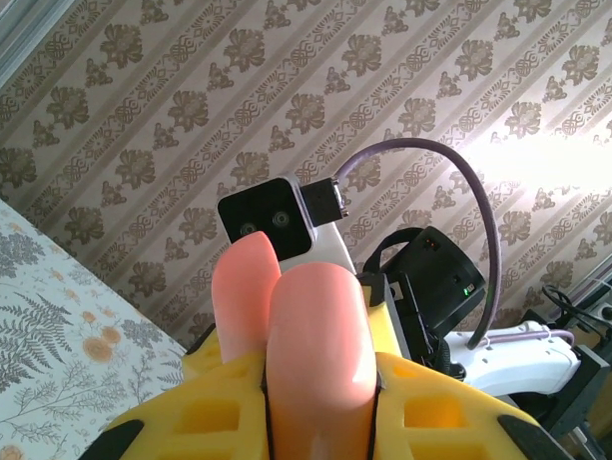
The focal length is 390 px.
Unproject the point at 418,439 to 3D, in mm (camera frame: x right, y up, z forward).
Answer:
(18, -33, 60)

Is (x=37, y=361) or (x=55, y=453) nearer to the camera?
(x=55, y=453)

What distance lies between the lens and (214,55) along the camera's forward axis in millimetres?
634

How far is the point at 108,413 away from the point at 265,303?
0.46 m

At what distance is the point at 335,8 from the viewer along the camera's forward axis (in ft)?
2.07

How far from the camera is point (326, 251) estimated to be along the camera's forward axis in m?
0.20

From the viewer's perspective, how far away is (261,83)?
647 millimetres

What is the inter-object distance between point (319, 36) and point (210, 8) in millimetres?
180

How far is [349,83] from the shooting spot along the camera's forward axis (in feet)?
2.15

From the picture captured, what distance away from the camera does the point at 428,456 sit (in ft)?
0.19

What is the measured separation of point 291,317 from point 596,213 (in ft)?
2.82

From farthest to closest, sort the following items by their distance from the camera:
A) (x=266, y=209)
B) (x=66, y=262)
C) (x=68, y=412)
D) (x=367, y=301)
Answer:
(x=66, y=262)
(x=68, y=412)
(x=266, y=209)
(x=367, y=301)

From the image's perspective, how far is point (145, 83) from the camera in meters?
0.64

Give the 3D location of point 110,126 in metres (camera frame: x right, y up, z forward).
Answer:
(-0.325, 0.171, 0.646)

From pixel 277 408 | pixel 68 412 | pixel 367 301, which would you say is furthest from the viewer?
pixel 68 412

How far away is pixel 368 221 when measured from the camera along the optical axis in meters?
0.71

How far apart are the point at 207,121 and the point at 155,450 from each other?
0.65 metres

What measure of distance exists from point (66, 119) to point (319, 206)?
0.62 metres

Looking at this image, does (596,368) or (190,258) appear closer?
(596,368)

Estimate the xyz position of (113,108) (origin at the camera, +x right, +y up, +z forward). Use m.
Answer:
(-0.317, 0.199, 0.641)

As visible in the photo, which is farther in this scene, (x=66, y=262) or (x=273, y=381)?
(x=66, y=262)

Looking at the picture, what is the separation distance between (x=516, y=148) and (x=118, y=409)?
743mm

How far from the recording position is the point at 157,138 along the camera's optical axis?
654 millimetres
